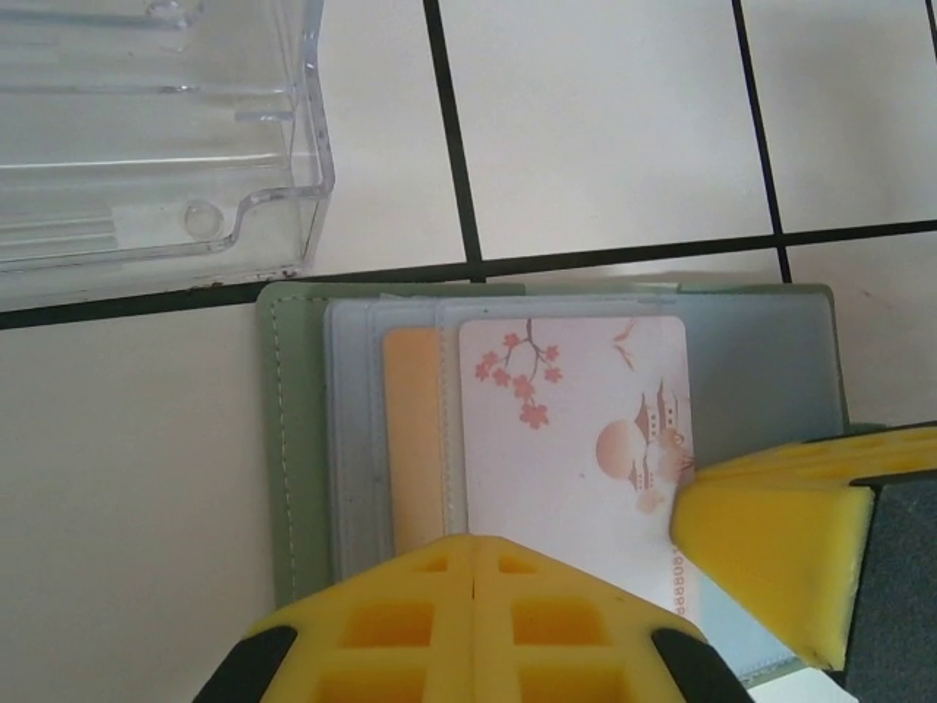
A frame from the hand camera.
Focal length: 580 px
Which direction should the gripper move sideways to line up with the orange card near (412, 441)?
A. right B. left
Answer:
B. left
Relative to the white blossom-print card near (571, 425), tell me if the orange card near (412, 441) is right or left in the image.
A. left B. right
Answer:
A. left
